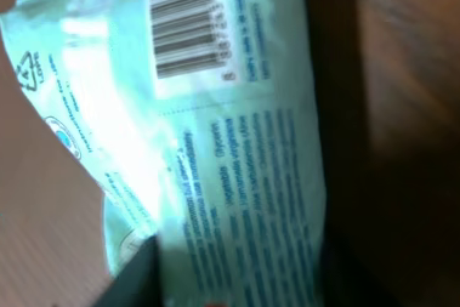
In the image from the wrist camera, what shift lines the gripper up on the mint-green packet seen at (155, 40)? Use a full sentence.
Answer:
The lateral and vertical move bringing the gripper in line with the mint-green packet seen at (155, 40) is 1.3 cm to the left and 5.5 cm up.
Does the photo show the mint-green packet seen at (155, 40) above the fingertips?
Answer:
Yes.
